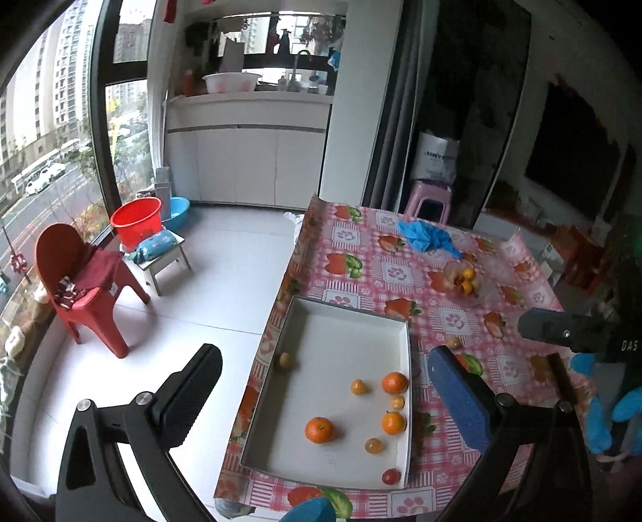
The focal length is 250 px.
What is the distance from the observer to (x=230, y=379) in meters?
0.867

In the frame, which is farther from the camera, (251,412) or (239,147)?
(239,147)

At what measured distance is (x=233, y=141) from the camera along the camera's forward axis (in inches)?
53.84

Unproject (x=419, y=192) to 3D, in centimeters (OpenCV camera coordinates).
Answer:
(60.2, -51.2, 141.4)

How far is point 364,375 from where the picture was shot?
37.3cm

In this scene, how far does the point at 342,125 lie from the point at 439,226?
0.832 m

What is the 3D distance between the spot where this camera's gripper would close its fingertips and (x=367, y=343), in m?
0.311

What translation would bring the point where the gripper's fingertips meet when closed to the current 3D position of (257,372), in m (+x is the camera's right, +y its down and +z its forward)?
(-0.094, 0.102, 0.190)

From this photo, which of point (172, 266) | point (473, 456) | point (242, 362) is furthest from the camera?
point (172, 266)

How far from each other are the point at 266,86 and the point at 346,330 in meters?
1.951

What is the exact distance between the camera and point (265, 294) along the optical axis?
3.997 ft

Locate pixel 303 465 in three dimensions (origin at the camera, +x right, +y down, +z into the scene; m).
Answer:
(-0.026, 0.251, 0.255)

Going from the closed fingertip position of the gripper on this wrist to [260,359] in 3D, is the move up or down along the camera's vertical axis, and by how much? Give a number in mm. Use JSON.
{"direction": "down", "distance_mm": 88}

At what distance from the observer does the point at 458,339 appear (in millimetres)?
419

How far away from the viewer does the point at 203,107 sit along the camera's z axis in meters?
1.178

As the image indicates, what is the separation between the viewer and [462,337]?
454 millimetres

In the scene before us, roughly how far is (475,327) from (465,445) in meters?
0.272

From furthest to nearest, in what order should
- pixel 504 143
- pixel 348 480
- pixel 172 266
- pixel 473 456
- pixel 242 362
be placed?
pixel 504 143
pixel 172 266
pixel 242 362
pixel 473 456
pixel 348 480

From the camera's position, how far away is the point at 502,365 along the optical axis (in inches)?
15.83

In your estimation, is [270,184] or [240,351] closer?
[240,351]

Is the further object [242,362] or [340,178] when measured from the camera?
[340,178]

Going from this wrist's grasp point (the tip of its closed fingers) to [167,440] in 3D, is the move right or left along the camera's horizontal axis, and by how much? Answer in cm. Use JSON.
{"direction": "left", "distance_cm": 4.9}

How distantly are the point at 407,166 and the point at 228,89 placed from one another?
3.997 feet

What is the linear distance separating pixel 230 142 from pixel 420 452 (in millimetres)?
1742

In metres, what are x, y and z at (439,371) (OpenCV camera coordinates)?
(0.051, 0.042, 0.094)

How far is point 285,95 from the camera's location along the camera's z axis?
116.7 cm

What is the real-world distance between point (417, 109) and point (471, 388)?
1444mm
